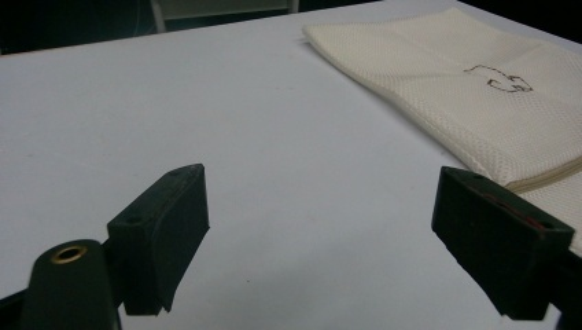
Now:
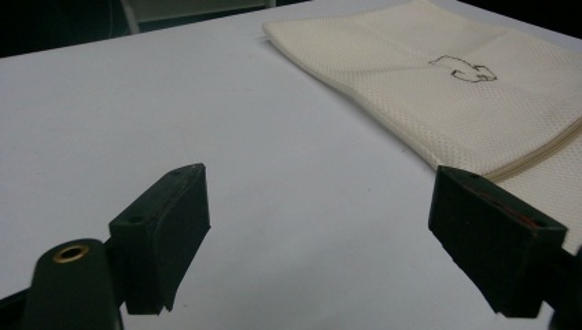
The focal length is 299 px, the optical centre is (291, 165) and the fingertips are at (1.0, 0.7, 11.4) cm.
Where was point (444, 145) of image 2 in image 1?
[485, 149]
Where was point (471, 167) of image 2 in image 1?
[512, 171]
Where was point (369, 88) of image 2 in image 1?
[410, 93]
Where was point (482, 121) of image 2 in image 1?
[520, 129]
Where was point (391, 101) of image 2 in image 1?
[431, 105]
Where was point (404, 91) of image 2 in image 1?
[442, 97]
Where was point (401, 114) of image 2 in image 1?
[441, 118]
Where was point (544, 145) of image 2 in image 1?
[581, 155]
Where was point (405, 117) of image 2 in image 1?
[446, 121]
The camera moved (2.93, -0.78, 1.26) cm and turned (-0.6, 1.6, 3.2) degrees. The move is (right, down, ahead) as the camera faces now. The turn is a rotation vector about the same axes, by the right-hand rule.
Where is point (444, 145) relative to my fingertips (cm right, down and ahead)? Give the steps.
Same point in image 1: (485, 149)
Lens distortion: small
With the camera's turn undone = (485, 149) rotated by (0.6, -1.6, -3.2) degrees = (472, 136)
Parallax in x = 472 - 444 = 28 px
Pixels from centre = 472 - 291 = 181 px
Depth = (focal length * move right - pixels from centre * move ahead) / parallax = (299 * 2.93 - 181 * 1.26) / 28 = (876.07 - 228.06) / 28 = 648.01 / 28 = 23.1 cm
Right of the camera = (x - centre x) * depth / focal length = (444 - 291) * 23.1 / 299 = 11.8 cm
Down from the camera = (y - centre y) * depth / focal length = (145 - 165) * 23.1 / 299 = -1.5 cm
From the fingertips = (right, down, depth) - fingertips = (11.8, -1.5, 23.1) - (1.0, 0.7, 11.4) = (10.8, -2.2, 11.7) cm
Between the fingers? no
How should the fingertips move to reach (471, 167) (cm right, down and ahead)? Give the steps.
Same point in image 1: (512, 171)
Lens distortion: small
With the camera's turn undone = (512, 171) rotated by (0.6, -1.6, -3.2) degrees = (499, 156)
Parallax in x = 499 - 471 = 28 px
Pixels from centre = 499 - 291 = 208 px
Depth = (focal length * move right - pixels from centre * move ahead) / parallax = (299 * 2.93 - 208 * 1.26) / 28 = (876.07 - 262.08) / 28 = 613.99 / 28 = 21.9 cm
Right of the camera = (x - centre x) * depth / focal length = (471 - 291) * 21.9 / 299 = 13.2 cm
Down from the camera = (y - centre y) * depth / focal length = (167 - 165) * 21.9 / 299 = 0.1 cm
From the fingertips = (right, down, depth) - fingertips = (13.2, 0.1, 21.9) - (1.0, 0.7, 11.4) = (12.2, -0.6, 10.5) cm
Between the fingers? no
